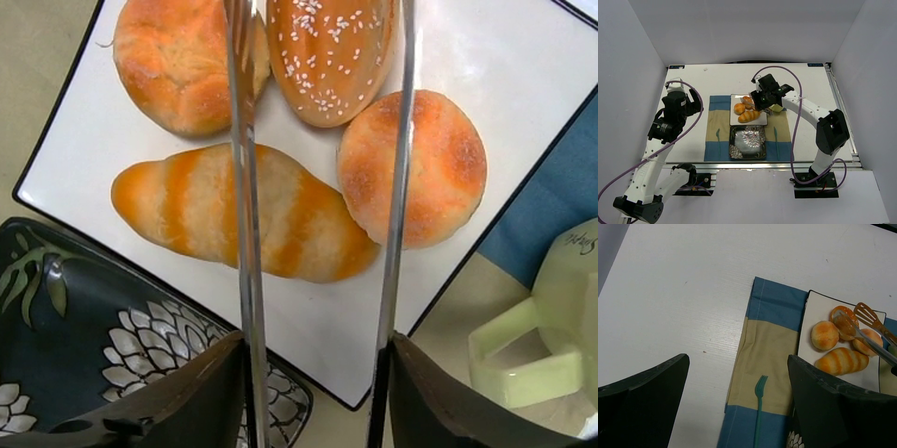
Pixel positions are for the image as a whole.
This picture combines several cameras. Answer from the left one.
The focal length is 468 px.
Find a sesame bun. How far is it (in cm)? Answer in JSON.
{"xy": [331, 51], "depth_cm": 17.6}
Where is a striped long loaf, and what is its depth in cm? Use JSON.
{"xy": [206, 206], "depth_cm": 20.9}
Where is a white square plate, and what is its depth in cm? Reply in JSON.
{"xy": [516, 56], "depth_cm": 20.6}
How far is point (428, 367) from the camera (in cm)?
11.1
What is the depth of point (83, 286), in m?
0.258
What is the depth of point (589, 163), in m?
0.224
